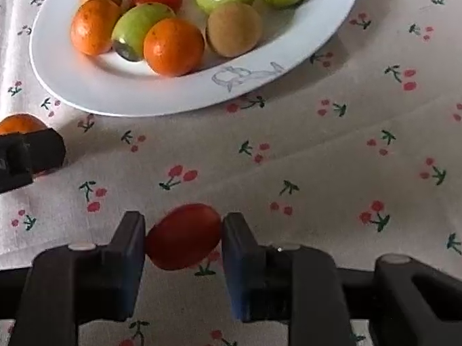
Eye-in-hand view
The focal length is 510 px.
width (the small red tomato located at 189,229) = 0.022 m
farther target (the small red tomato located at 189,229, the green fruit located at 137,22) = The green fruit
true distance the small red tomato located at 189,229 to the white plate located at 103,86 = 0.139 m
